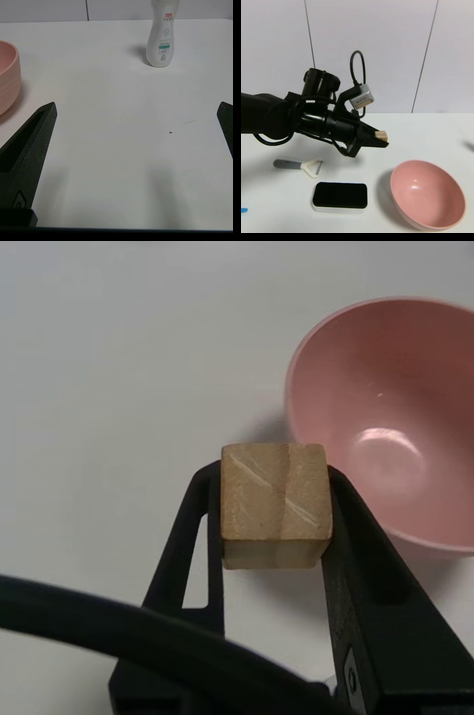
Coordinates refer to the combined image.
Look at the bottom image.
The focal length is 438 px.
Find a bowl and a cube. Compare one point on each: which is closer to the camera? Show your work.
Bowl: pixel (435, 424), depth ≈ 27.6 cm
Cube: pixel (276, 502), depth ≈ 12.5 cm
Comparison: 12.5 < 27.6
Closer to the camera: cube
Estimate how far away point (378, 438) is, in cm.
28.4
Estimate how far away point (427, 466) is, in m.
0.275
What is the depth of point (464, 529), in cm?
24.1
